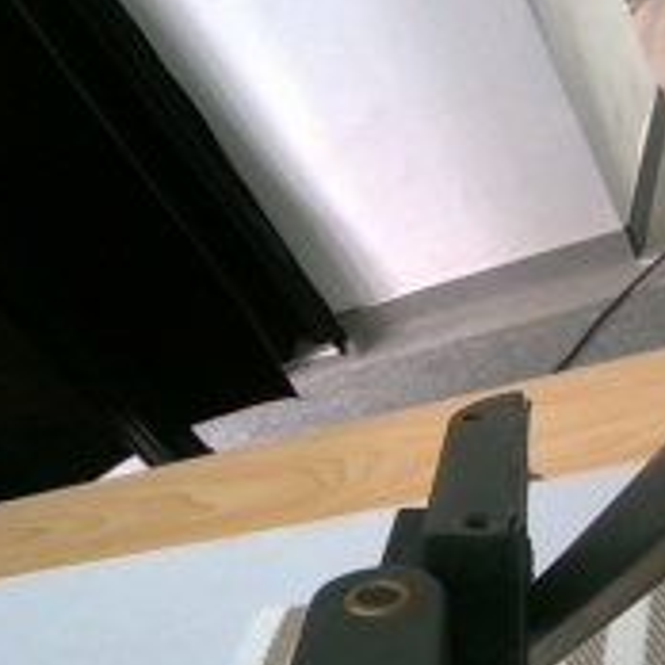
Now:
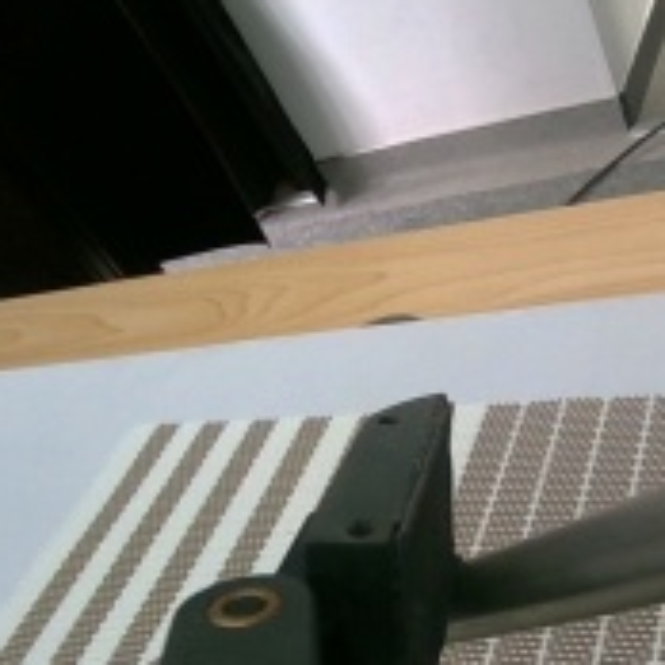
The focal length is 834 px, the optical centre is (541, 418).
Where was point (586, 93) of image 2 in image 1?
[593, 228]
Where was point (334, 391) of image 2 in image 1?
hidden
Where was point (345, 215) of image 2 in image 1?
[367, 364]
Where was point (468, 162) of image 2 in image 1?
[482, 302]
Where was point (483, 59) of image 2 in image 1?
[491, 206]
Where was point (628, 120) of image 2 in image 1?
[635, 249]
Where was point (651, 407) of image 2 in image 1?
out of view
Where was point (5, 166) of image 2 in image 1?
[42, 347]
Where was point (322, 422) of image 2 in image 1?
hidden
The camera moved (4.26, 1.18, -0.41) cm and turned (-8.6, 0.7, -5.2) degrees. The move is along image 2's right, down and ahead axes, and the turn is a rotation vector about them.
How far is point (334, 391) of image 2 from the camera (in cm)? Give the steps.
Same point in image 1: hidden, so can't triangulate
Depth ≈ 28.0 cm
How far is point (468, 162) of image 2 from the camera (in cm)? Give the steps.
Same point in image 1: (482, 302)
Lens distortion: small
Without the rotation = (482, 302) rotated by (8.6, -0.7, 5.2) degrees = (487, 165)
Shift in x = 487 - 468 = 19 px
Pixels from centre = 487 - 541 = -54 px
Depth = (focal length × move right - pixels from centre × move ahead) / shift = (834 × 4.26 - (-54) × (-0.41)) / 19 = (3552.84 - 22.14) / 19 = 3530.7 / 19 = 185.8 cm
